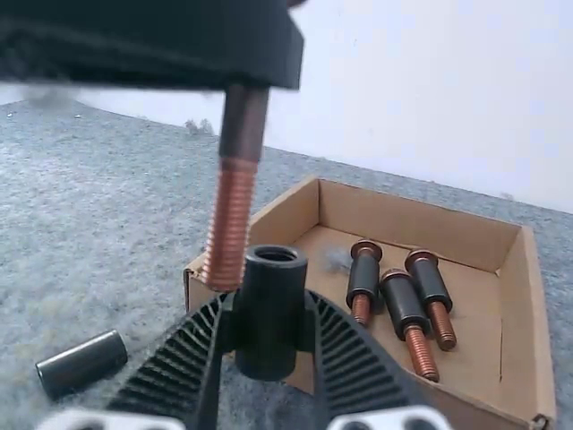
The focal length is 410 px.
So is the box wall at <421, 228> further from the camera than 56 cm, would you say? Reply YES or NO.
NO.
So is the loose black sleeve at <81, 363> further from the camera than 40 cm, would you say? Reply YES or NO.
NO.
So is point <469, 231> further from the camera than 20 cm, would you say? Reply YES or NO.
YES.
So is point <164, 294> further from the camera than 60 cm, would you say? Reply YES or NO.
NO.
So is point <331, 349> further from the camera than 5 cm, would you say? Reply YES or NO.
YES.
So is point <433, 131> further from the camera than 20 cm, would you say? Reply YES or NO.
YES.
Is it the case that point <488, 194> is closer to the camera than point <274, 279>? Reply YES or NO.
NO.
